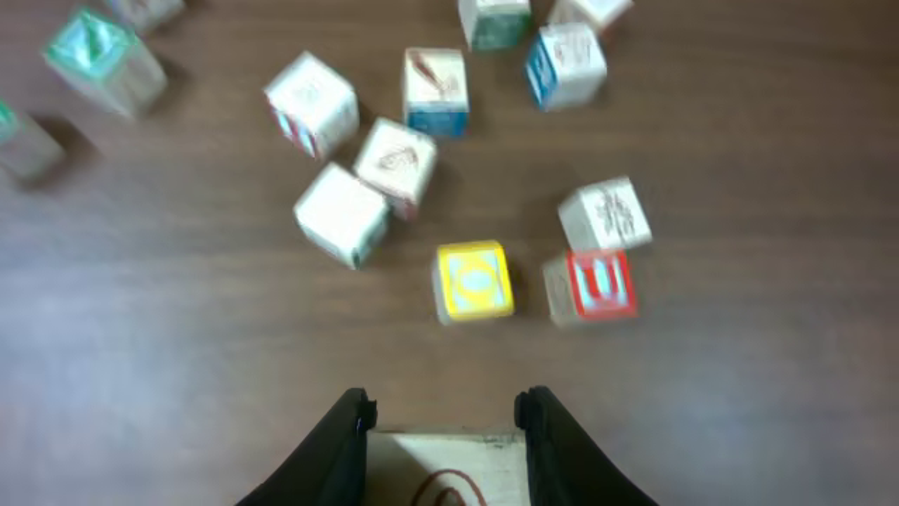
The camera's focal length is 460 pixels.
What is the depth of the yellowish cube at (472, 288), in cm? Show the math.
Real size ≈ 3.3 cm
Opposite edges: (467, 244), (477, 319)
Apparent size = √((477 - 467)² + (319 - 244)²) = 76 px
Distance from the camera = focal length · real size / apparent size = 460 · 3.3 / 76 = 20.0 cm
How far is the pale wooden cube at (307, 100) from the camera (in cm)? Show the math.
Real size ≈ 4.3 cm
Opposite edges: (280, 73), (347, 139)
Apparent size = √((347 - 280)² + (139 - 73)²) = 94 px
Distance from the camera = focal length · real size / apparent size = 460 · 4.3 / 94 = 21.0 cm
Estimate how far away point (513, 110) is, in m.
0.261
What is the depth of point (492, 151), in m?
0.252
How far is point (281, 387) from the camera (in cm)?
20.6
